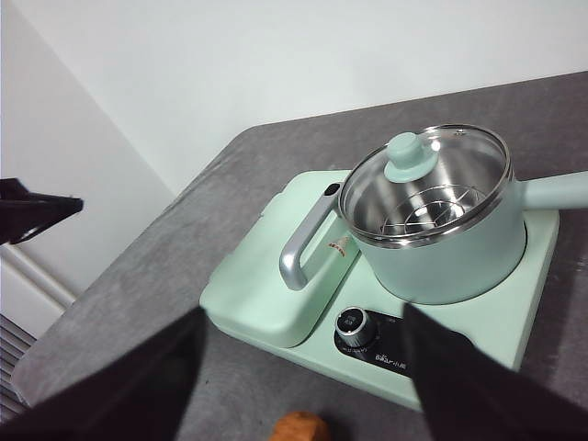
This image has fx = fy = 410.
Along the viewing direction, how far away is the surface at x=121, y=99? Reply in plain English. About 134.2 cm from the camera.
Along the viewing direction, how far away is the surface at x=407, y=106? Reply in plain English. About 80.0 cm from the camera.
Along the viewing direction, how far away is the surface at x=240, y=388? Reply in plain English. About 49.0 cm from the camera.
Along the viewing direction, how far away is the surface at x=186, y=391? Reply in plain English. About 10.7 cm from the camera.
